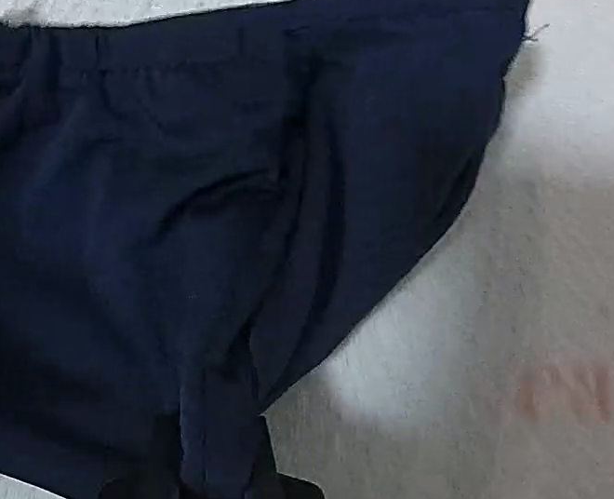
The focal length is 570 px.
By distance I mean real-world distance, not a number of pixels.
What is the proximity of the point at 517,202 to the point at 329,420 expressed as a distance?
82mm

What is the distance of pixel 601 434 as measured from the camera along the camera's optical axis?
13.1 centimetres

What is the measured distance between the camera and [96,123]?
14.2 centimetres

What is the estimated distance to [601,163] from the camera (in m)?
0.164

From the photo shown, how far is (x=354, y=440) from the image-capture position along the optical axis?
13.4 centimetres

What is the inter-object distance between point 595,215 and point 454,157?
5.3 cm

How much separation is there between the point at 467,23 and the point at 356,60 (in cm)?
3.3

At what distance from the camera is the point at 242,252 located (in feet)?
0.409

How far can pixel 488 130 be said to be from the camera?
5.79 inches

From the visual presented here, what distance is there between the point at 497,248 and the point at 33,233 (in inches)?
4.84

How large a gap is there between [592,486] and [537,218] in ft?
0.245

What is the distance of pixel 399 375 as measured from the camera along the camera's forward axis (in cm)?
14.0

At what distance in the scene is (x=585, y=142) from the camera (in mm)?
167

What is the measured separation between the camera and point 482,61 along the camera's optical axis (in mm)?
145

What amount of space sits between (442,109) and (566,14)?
0.327 feet

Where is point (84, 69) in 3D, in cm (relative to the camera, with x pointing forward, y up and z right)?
(14.3, 5.1, -5.9)

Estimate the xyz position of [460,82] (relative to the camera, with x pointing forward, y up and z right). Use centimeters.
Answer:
(14.3, 4.4, 4.1)

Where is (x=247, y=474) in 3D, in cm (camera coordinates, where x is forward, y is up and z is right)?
(9.6, -4.0, -1.0)
